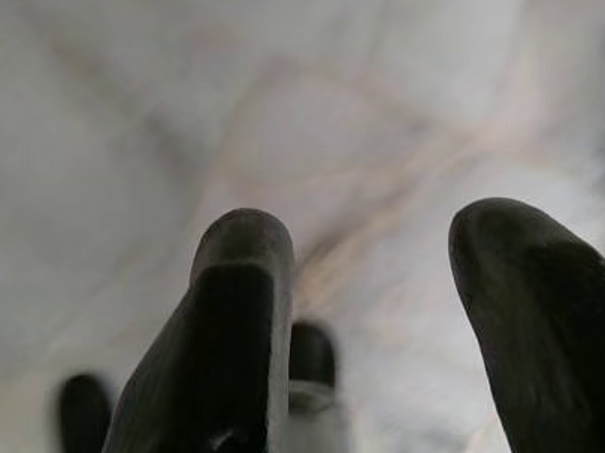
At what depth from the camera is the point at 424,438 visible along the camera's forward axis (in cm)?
62.7

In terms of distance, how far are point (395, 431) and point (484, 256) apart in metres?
0.584

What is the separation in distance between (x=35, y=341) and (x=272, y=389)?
67.5 centimetres

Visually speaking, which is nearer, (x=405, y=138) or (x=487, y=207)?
(x=487, y=207)

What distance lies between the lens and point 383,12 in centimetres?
67.0

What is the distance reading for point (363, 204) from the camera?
25.61 inches

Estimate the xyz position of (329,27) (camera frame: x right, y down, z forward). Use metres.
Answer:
(0.030, -0.222, 0.673)

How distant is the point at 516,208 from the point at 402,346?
1.847ft

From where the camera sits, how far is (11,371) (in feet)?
2.179

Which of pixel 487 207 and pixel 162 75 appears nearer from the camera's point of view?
pixel 487 207

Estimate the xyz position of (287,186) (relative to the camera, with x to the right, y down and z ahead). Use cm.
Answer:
(-1.6, -4.4, 65.7)

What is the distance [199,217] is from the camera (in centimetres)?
66.1

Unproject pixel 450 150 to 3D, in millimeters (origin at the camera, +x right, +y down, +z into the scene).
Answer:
(159, -82, 650)

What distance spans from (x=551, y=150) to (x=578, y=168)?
0.034 m

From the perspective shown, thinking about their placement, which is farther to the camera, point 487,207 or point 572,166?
point 572,166

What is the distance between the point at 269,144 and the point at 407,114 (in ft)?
0.502

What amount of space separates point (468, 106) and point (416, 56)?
80mm

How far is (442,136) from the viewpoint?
65.2 centimetres

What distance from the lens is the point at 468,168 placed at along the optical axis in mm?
648

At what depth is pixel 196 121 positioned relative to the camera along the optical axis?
0.675m

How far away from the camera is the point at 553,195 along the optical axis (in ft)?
2.107
